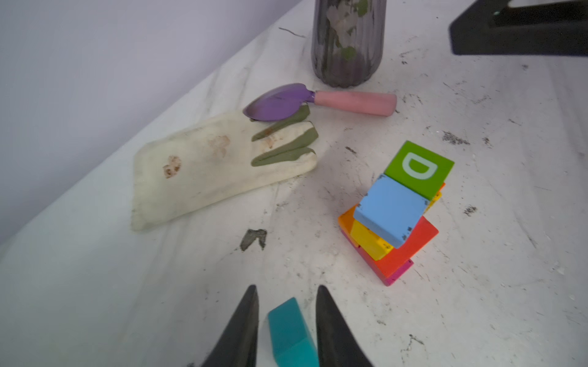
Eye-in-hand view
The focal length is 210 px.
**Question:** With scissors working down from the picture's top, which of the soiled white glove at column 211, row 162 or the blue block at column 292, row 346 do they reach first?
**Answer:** The soiled white glove

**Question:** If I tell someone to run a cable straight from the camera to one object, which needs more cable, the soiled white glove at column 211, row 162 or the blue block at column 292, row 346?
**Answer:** The soiled white glove

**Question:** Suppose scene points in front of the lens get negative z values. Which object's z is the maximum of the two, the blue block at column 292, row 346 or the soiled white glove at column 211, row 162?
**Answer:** The blue block

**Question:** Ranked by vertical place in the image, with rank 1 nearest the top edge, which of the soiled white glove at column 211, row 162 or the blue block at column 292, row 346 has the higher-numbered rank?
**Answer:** The blue block

